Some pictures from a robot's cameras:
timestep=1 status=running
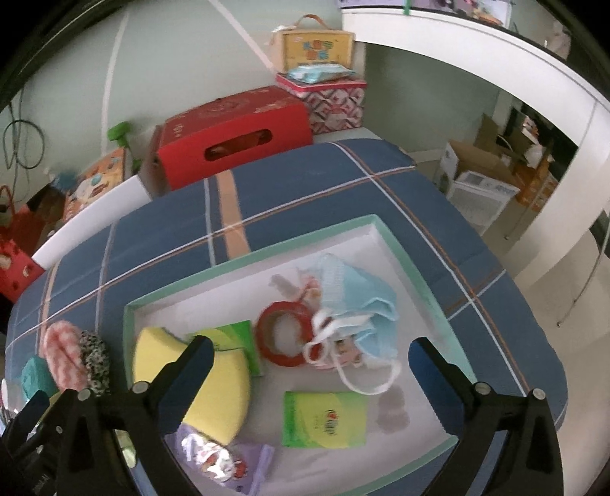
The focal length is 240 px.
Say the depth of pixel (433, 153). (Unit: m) 1.027 m
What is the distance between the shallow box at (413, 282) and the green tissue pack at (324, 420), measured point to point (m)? 0.145 m
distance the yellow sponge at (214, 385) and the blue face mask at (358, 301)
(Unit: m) 0.116 m
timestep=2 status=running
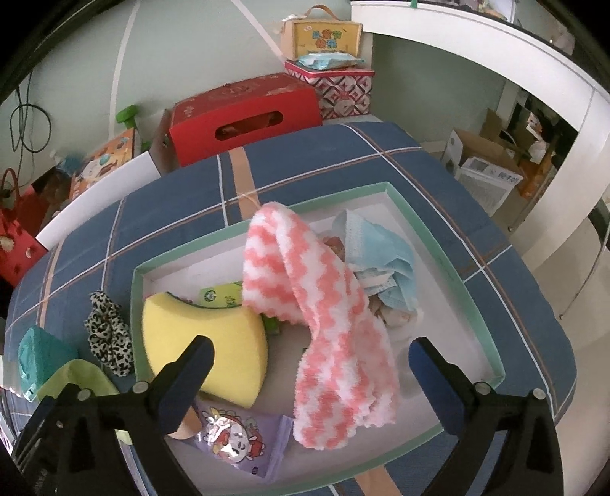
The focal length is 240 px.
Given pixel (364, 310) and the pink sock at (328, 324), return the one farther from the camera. Pixel (364, 310)
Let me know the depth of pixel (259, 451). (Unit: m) 0.124 m
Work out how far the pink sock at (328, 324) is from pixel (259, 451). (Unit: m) 0.106 m
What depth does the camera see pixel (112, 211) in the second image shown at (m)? 0.297 m
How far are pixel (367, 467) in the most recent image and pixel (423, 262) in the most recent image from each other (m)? 0.191 m
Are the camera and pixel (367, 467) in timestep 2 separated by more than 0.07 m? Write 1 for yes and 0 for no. 1
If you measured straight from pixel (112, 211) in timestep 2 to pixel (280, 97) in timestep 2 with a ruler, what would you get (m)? 0.402 m
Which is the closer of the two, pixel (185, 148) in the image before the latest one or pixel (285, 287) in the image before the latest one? Pixel (285, 287) in the image before the latest one
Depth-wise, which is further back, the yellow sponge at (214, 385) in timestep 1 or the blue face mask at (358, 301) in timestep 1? The blue face mask
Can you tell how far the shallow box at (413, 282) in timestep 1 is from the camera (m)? 0.206 m
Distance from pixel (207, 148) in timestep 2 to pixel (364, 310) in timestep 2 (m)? 0.452 m
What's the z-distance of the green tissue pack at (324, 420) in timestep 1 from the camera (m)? 0.146 m
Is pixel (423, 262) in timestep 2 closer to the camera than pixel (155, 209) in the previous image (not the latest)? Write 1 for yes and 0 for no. 1
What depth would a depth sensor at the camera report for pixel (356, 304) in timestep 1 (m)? 0.159 m
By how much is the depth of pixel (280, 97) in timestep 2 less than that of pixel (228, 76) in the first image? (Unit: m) 0.067 m
